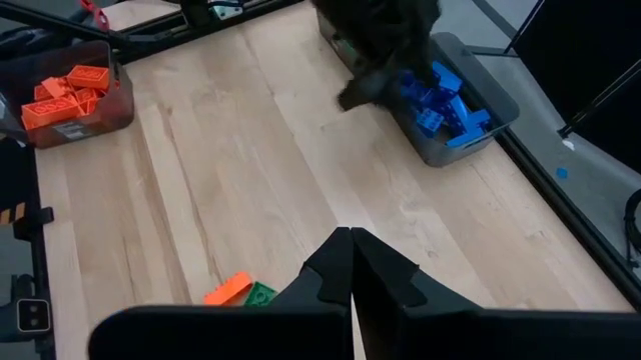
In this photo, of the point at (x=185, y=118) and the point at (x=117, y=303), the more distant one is the point at (x=185, y=118).
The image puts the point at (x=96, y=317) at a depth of 17.6 inches.
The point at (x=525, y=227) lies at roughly 18.8 inches from the camera.
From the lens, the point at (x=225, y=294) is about 16.6 inches away.
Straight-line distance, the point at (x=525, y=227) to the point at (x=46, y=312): 27.1 inches.
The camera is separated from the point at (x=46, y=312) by 17.3 inches.
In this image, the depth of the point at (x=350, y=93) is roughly 13.7 inches.
